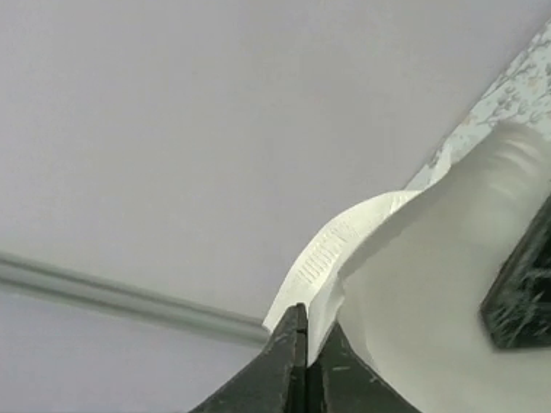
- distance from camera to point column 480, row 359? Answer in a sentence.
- The z-distance from the camera to point column 480, row 359 is 15 cm.
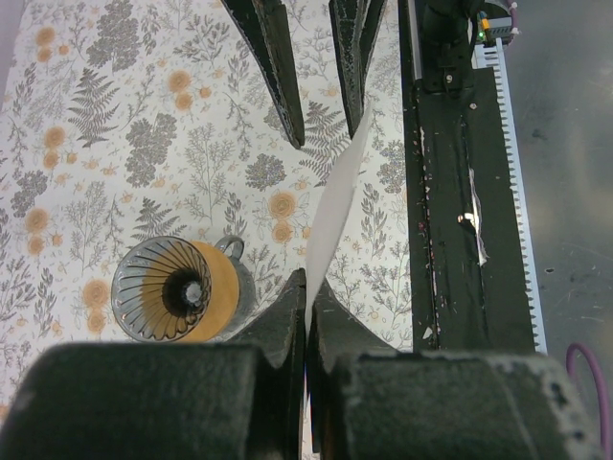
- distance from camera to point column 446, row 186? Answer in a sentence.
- The z-distance from the camera to point column 446, row 186 is 52 cm.
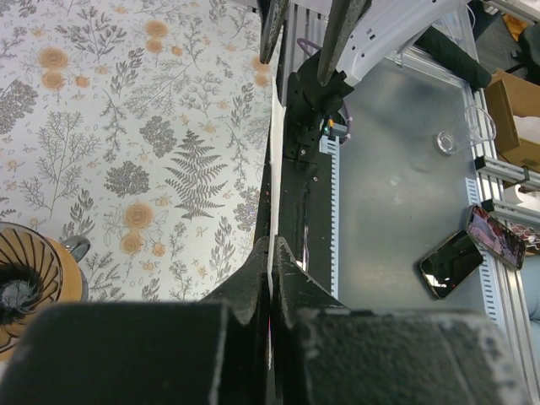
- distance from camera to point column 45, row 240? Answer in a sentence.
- The z-distance from the camera to point column 45, row 240 is 29 cm.
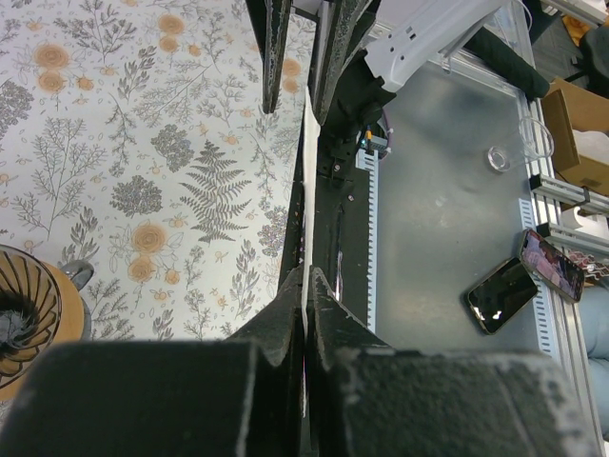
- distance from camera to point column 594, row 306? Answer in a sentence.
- The z-distance from the camera to point column 594, row 306 is 78 cm.
